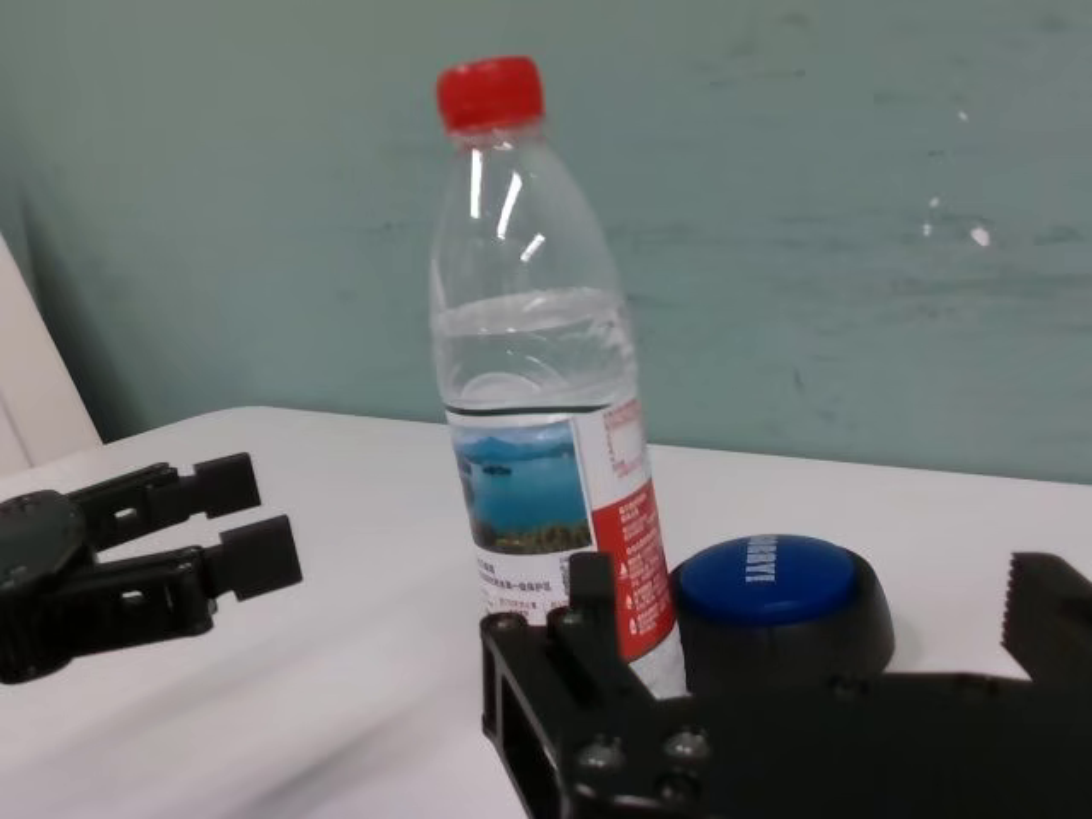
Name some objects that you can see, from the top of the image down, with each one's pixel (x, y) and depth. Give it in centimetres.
clear plastic water bottle: [534, 354]; 30.5 cm
blue push button: [755, 580]; 37.3 cm

